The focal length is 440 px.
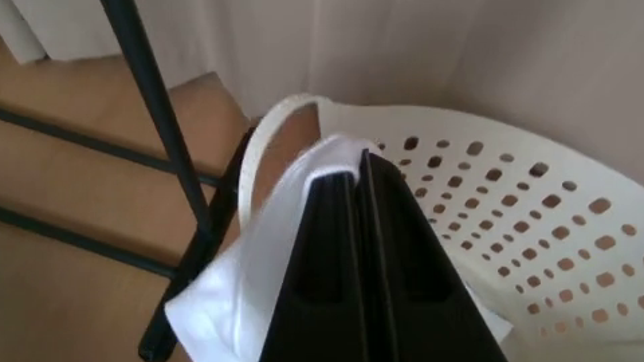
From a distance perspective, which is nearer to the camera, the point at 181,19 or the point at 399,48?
the point at 399,48

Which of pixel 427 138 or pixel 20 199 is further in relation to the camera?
pixel 20 199

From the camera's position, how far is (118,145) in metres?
0.756

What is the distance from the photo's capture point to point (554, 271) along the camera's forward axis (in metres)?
0.527

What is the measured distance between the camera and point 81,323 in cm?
61.0

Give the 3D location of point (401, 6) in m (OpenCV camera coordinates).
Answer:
(0.094, -0.208, 0.519)

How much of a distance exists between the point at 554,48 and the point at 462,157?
0.175 m

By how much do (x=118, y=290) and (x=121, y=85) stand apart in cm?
40.0

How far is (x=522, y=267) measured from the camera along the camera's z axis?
567 mm

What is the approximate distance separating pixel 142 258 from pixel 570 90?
63.8 cm

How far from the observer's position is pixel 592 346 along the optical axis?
487mm

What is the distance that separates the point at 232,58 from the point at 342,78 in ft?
0.572

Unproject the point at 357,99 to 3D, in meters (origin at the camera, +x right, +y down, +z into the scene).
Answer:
(0.055, -0.128, 0.687)

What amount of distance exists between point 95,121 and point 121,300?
33.9cm

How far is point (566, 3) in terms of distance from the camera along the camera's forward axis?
0.452 meters

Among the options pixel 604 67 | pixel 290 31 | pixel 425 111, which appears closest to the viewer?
pixel 425 111

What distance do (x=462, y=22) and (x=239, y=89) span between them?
367mm

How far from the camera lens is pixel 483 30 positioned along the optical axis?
0.546 metres

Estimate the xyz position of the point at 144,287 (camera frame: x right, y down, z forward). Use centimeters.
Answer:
(-26.5, 15.8, 64.1)

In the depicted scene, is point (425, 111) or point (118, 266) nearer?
point (425, 111)

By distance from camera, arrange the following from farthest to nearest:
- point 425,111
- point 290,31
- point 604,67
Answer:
1. point 290,31
2. point 604,67
3. point 425,111

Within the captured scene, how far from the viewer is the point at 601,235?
1.484 feet

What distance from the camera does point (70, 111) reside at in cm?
78.6
